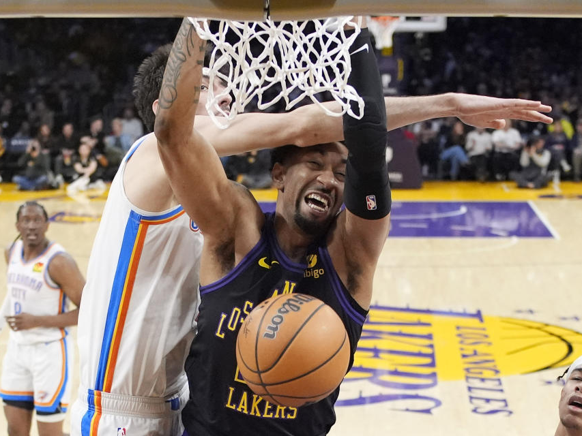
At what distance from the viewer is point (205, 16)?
1.93m

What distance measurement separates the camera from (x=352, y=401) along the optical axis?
5.98m

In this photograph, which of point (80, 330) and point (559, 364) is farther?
point (559, 364)

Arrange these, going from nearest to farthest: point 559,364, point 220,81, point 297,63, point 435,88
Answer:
point 297,63
point 220,81
point 559,364
point 435,88

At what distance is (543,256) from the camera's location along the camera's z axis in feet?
33.7

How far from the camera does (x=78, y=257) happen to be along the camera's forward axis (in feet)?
33.6

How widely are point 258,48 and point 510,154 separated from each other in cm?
1399

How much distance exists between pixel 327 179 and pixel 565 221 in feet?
34.8

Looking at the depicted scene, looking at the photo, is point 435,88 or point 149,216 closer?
point 149,216

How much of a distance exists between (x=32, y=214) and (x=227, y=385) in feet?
10.1

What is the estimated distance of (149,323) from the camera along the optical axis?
286cm

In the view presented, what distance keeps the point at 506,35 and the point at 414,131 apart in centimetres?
517

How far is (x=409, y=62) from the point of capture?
747 inches

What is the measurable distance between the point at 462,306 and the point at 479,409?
242 centimetres

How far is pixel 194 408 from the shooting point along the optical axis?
279cm

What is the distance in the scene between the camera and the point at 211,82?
2.42 m

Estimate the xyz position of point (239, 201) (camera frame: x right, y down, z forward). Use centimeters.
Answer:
(-18, -6, 276)

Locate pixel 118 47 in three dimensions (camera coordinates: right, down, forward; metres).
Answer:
(-4.24, -4.20, 19.50)

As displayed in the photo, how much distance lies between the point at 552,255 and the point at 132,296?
8.45 metres

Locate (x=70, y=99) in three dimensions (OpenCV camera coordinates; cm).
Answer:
(-506, -273, 1821)

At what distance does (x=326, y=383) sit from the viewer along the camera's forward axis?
2470 millimetres

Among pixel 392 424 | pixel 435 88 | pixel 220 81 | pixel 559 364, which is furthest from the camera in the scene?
pixel 435 88

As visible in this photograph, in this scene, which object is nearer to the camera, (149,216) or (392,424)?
(149,216)
